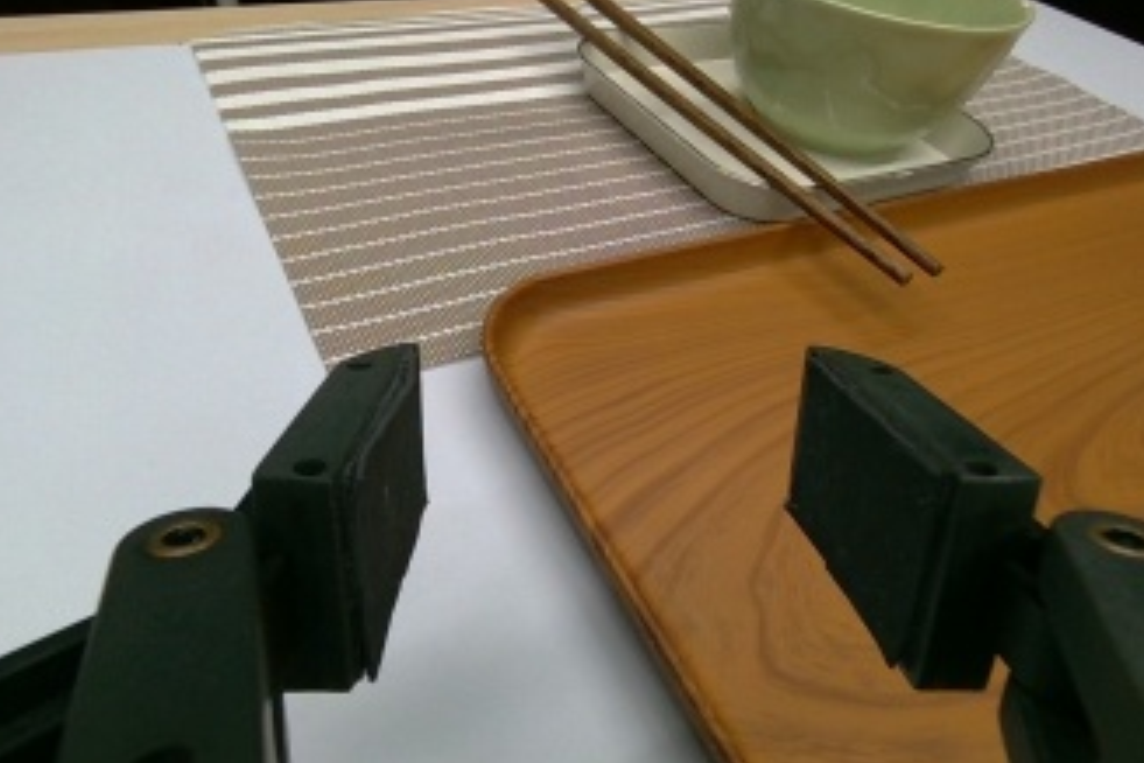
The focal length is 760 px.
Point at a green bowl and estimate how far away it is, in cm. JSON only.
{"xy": [865, 57], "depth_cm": 28.2}
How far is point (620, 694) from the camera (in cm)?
15.7
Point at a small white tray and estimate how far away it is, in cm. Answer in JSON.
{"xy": [704, 166], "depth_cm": 28.7}
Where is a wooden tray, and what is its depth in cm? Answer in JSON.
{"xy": [1100, 330], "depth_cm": 26.0}
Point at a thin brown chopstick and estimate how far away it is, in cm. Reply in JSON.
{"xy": [620, 19], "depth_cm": 35.9}
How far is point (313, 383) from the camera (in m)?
0.207
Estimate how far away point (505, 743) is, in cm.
14.7
